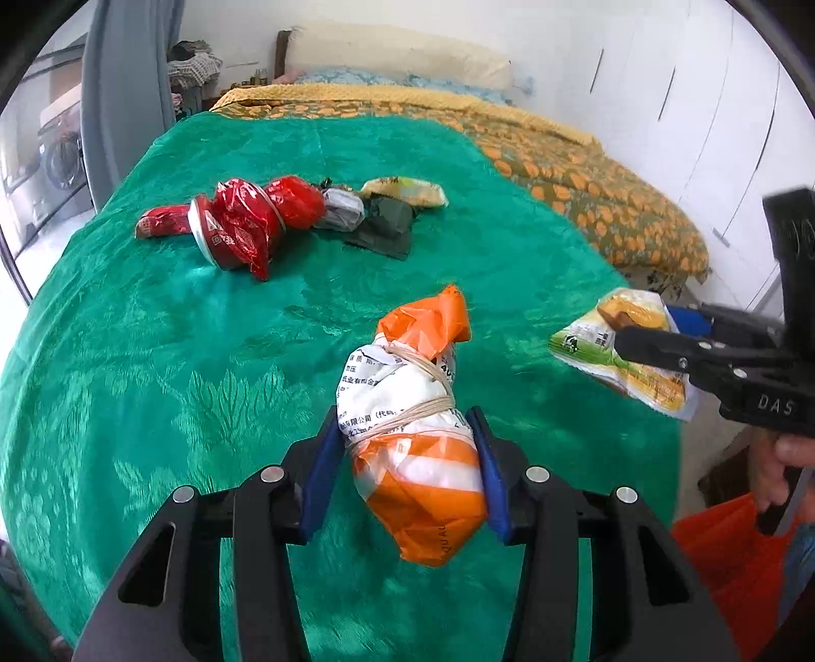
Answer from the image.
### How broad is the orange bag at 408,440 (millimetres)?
42

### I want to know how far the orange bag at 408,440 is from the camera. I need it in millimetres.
94

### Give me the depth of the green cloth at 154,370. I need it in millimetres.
141

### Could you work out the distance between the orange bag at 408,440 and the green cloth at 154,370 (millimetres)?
160

